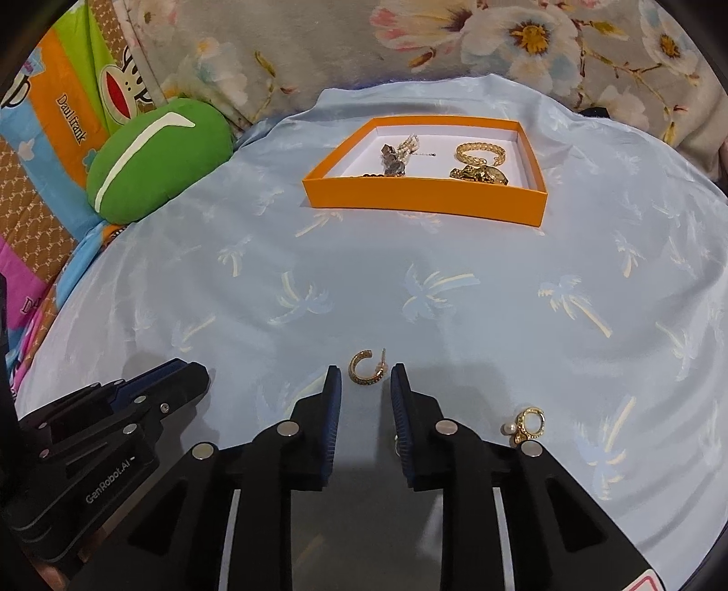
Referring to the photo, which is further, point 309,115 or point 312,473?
point 309,115

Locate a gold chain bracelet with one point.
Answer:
[480,152]

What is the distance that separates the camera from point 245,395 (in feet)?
0.453

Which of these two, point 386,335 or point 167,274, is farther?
point 167,274

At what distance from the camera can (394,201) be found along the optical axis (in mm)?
218

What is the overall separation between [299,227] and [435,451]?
21.1 centimetres

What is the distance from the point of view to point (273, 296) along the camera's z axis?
18.4 centimetres

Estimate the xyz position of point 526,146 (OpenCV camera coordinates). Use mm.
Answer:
(172, -171, 231)

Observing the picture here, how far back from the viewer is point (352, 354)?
0.475 feet

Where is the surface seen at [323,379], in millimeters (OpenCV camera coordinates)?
(-22, 37, 138)

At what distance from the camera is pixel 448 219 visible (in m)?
0.205

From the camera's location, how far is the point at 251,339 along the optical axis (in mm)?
162

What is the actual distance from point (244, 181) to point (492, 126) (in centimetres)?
34.3

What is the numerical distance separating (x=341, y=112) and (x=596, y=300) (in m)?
0.444

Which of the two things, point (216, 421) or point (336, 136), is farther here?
point (336, 136)

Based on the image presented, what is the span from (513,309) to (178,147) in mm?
601

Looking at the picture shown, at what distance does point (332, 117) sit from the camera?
394mm

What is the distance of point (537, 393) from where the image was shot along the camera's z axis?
0.111 metres

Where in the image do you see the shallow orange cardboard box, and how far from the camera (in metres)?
[423, 205], 0.212 metres
